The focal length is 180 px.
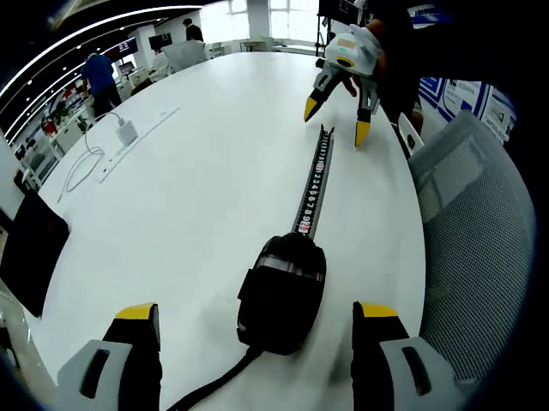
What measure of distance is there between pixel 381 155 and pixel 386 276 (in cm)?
23.1

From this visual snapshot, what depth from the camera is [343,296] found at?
0.159 meters

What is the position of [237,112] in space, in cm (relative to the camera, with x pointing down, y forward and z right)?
(-23.3, 35.9, -5.9)

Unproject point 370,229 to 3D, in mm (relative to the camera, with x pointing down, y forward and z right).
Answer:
(16, 198, 131)

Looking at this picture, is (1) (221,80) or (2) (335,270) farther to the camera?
(1) (221,80)

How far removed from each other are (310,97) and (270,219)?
0.788 ft

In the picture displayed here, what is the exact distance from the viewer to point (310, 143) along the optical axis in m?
0.289

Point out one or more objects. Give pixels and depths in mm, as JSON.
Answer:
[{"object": "blade", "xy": [313, 184], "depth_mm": 224}, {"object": "case", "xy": [283, 292], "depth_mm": 87}]

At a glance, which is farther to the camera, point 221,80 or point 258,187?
point 221,80

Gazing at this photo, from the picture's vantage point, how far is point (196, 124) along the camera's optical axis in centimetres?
34.0

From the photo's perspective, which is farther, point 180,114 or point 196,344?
point 180,114

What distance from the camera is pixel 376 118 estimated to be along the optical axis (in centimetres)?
37.2

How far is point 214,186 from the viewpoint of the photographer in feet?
0.783

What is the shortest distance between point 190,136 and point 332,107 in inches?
13.74

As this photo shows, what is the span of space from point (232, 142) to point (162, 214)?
16.6 cm

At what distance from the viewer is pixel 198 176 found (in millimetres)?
250

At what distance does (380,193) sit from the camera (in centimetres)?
23.0

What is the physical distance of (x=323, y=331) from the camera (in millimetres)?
142
